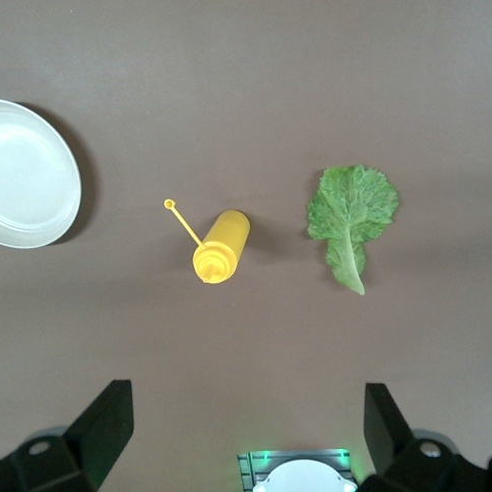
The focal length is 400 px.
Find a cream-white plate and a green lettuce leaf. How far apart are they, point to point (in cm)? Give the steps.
Cream-white plate: at (14, 189), depth ≈ 54.8 cm
Green lettuce leaf: at (354, 204), depth ≈ 51.9 cm
Gap across the image ≈ 46.7 cm
Depth gap = 54.8 - 51.9 = 2.9 cm
Straight-line distance = √(gap across the image² + depth gap²) = √(46.7² + 2.9²) = 46.8 cm
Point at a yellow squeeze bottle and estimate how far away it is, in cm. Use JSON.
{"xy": [217, 255], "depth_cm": 41.2}
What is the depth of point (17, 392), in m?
0.67
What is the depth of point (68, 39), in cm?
48.6
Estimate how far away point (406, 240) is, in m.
0.55
